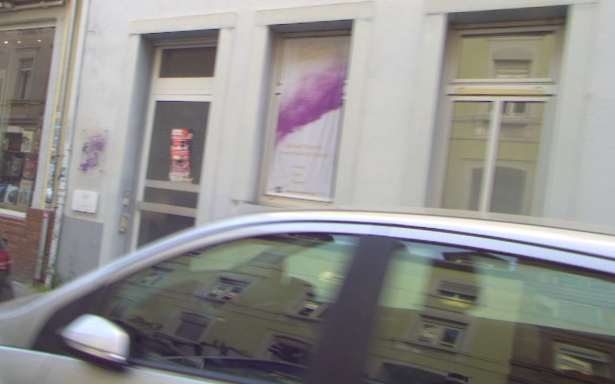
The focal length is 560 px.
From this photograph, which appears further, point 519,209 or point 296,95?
point 296,95

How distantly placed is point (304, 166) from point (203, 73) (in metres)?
1.80

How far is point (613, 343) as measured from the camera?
8.51ft

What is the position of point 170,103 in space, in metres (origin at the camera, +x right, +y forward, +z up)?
(-1.75, 6.90, 1.09)

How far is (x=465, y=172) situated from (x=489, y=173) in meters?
0.38

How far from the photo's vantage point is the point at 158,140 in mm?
7070

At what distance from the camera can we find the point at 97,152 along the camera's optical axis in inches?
271

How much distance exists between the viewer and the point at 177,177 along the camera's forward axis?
266 inches

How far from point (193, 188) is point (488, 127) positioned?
329 centimetres

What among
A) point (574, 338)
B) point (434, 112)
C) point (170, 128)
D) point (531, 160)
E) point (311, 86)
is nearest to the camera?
point (574, 338)

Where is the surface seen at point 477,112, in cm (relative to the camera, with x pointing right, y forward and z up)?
(166, 591, 76)

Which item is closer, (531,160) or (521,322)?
(521,322)

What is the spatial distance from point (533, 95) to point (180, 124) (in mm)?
3844

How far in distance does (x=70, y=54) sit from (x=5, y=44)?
275 centimetres

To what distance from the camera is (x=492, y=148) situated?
17.9ft

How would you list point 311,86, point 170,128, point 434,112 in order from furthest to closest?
1. point 170,128
2. point 311,86
3. point 434,112

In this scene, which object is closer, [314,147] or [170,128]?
[314,147]

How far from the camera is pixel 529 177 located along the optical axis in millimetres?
5511

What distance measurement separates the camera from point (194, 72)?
6.88 metres

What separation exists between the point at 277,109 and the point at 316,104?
47 cm

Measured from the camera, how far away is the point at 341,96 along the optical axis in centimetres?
598

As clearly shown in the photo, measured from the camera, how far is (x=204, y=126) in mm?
6629

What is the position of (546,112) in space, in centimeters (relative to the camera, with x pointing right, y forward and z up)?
(220, 567, 72)
